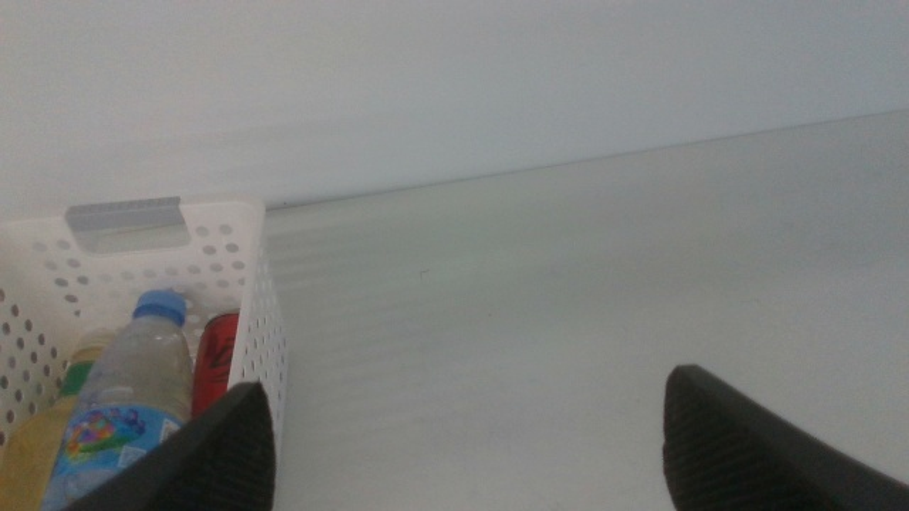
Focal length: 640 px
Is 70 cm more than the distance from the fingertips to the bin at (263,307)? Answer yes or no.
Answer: yes
